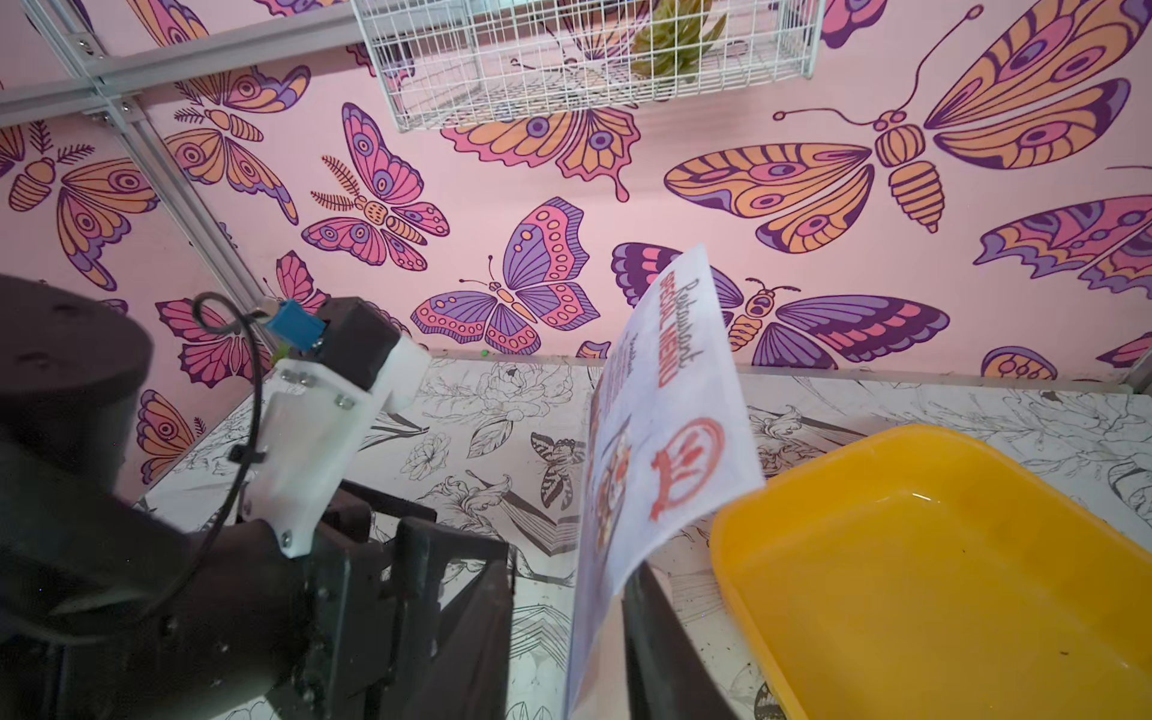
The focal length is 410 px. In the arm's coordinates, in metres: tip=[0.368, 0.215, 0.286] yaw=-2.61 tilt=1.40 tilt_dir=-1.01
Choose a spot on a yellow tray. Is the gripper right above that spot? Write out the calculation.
Yellow tray: at (926, 588)
Spot straight below the gripper: below the picture
Error right in the picture ≈ 0.236 m
Error up in the picture ≈ 0.109 m
Picture right, in the arm's axes = (cos(yaw), sin(yaw)) = (cos(-2.61), sin(-2.61)) = (-0.862, -0.507)
Picture up, in the arm's axes = (-sin(yaw), cos(yaw)) = (0.507, -0.862)
Move = error right × picture right + error up × picture up = 0.236 × (-0.862, -0.507) + 0.109 × (0.507, -0.862) = (-0.148, -0.214) m
New position = tip + move = (0.368, 0.215) + (-0.148, -0.214) = (0.220, 0.001) m
Length of the move = √((-0.148)² + (-0.214)²) = 0.260 m
Lined up (within 0.02 m)? 0.260 ≥ 0.02, so no
